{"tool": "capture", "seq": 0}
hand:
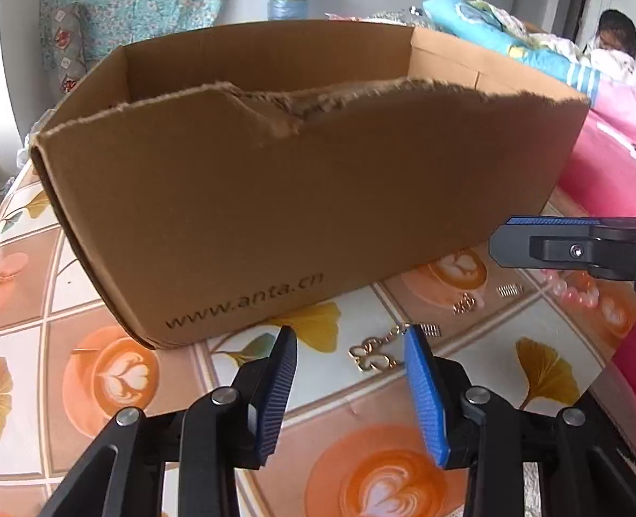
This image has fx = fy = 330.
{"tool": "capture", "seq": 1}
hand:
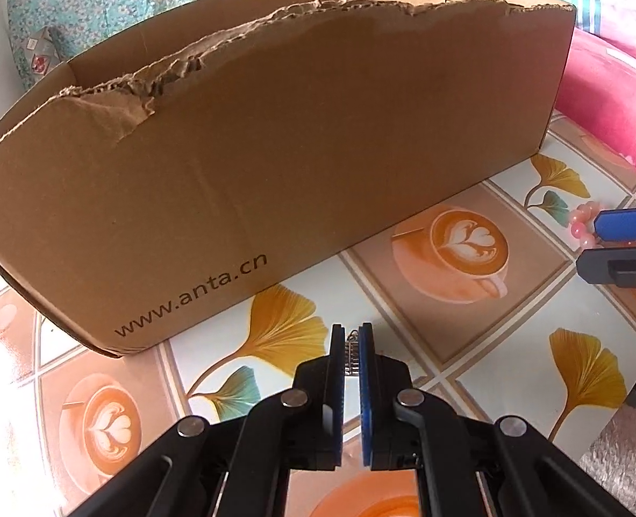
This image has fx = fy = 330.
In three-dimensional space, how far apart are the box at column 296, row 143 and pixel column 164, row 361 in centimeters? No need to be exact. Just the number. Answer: 11
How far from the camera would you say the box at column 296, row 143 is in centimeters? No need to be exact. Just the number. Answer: 10
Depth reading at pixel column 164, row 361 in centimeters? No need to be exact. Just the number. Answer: 14
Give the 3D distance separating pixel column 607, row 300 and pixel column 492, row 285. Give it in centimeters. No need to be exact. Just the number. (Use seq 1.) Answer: 7
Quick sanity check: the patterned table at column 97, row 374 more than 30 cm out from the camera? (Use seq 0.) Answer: Nope.
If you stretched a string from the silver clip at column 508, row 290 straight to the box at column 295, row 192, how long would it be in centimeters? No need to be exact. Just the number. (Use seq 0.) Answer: 15
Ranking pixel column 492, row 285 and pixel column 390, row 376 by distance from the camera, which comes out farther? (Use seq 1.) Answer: pixel column 492, row 285
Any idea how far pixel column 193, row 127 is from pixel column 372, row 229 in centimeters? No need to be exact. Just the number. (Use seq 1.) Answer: 10
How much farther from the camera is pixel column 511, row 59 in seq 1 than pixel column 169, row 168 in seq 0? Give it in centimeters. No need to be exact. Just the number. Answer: 3
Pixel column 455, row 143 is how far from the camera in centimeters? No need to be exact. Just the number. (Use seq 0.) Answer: 13
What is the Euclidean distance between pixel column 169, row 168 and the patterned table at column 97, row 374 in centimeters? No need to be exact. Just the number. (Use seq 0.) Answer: 12
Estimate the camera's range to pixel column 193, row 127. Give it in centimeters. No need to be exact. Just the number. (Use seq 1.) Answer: 8
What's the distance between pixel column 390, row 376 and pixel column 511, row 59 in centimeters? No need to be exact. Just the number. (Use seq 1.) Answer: 15
